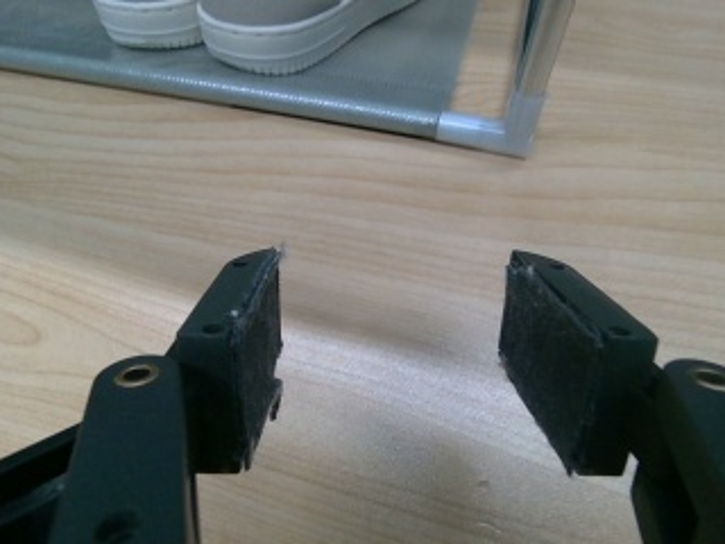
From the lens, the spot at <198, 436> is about 8 cm away.
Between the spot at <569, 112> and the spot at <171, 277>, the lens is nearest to the spot at <171, 277>.
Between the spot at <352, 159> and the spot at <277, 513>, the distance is 12 cm.
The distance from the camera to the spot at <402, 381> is 14 cm.
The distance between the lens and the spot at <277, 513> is 12 cm.
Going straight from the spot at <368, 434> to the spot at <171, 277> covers 8 cm.
